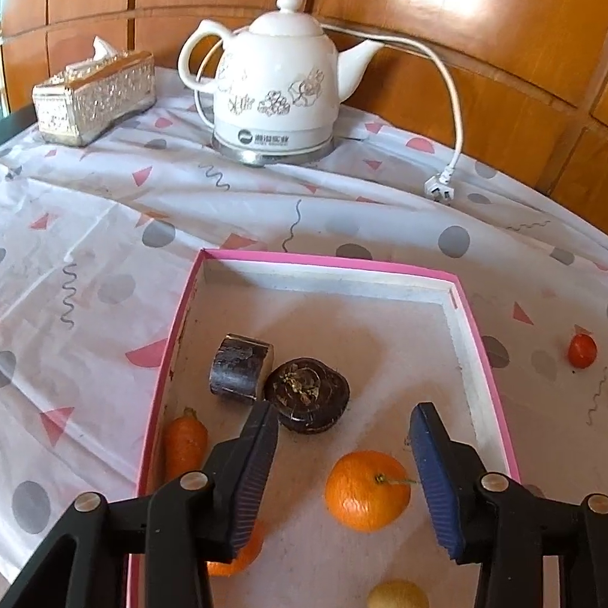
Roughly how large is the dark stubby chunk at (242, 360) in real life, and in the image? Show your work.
Real size ≈ 3.4 cm
Opposite edges: (229, 399), (250, 338)
Size in the image = √((250 - 229)² + (399 - 338)²) = 65 px
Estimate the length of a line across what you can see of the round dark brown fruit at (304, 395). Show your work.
Real size ≈ 4.1 cm
Opposite edges: (286, 427), (324, 364)
Size in the image = √((324 - 286)² + (427 - 364)²) = 74 px
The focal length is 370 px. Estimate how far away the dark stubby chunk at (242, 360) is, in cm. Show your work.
Distance = focal length · real size / size in the image = 370 · 3.4 / 65 = 19.4 cm
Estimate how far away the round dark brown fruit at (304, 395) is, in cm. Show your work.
Distance = focal length · real size / size in the image = 370 · 4.1 / 74 = 20.5 cm
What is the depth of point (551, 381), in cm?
26.5
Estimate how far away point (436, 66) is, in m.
0.38
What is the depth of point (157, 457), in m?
0.15
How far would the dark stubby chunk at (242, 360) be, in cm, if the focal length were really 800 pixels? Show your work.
Distance = focal length · real size / size in the image = 800 · 3.4 / 65 = 41.8 cm
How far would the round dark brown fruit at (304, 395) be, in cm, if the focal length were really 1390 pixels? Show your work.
Distance = focal length · real size / size in the image = 1390 · 4.1 / 74 = 77.0 cm
